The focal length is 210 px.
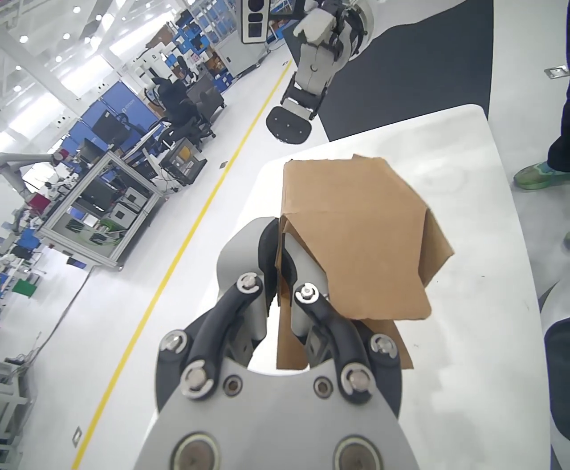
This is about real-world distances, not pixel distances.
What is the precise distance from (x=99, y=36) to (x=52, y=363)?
25.183 ft

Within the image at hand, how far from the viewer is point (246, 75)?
4884 millimetres

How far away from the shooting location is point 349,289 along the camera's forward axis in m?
0.090

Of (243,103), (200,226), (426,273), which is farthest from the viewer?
(243,103)

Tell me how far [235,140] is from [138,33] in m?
6.064

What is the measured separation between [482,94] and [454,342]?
1126mm

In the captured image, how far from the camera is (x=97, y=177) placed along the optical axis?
9.802ft

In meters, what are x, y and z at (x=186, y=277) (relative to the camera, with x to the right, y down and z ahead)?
(-0.783, 0.338, 1.807)

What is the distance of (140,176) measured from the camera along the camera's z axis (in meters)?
2.794

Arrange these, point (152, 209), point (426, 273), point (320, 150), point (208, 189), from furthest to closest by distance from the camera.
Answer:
point (152, 209), point (208, 189), point (320, 150), point (426, 273)

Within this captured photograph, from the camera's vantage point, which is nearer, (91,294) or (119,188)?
(91,294)

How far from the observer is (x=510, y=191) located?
0.298m

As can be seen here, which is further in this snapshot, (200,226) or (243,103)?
(243,103)

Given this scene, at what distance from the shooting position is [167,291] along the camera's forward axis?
1836 millimetres

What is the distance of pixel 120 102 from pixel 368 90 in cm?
786.2

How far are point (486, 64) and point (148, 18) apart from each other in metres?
8.320

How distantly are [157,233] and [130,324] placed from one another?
44.20 inches

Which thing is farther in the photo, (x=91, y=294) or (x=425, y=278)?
(x=91, y=294)

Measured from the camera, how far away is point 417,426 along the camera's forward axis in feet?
0.746

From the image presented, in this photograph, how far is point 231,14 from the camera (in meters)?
4.513

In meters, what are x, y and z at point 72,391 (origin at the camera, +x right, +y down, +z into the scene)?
(-1.929, 1.450, 1.798)

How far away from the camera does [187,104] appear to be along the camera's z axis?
3.403m

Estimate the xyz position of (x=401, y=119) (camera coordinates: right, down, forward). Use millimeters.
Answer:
(608, -581, 1010)
